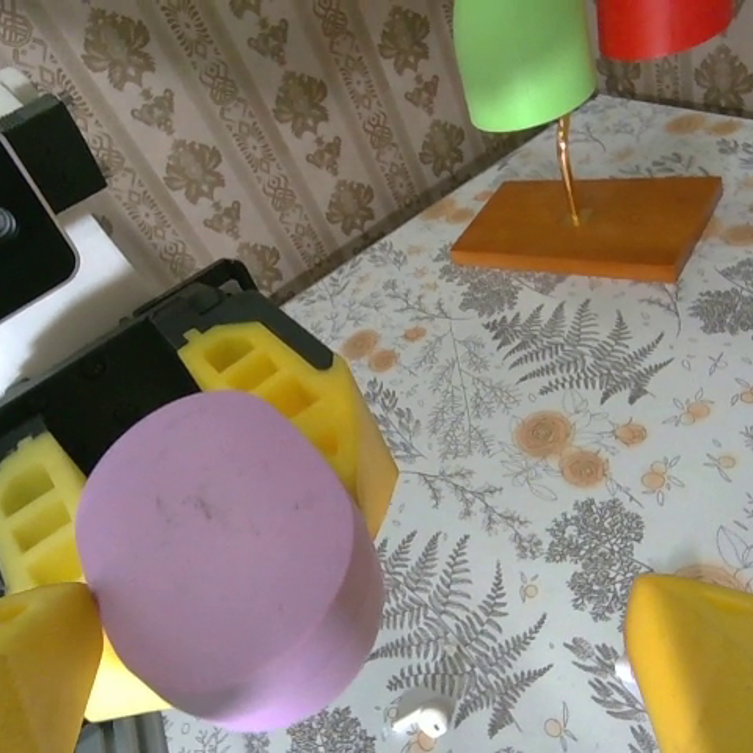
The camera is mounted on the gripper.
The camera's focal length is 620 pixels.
<question>Which way, left or right, should the small white earbud be dragged across the image to reach the case near 226,557?</question>
<answer>Left</answer>
<question>On the screen, which way vertically is the small white earbud from the case near 226,557? Up or down?</question>
<answer>Down</answer>
<question>If the robot picked up the case near 226,557 and set it down at the small white earbud, would the object move farther from the camera or closer to the camera?</question>
<answer>Farther</answer>
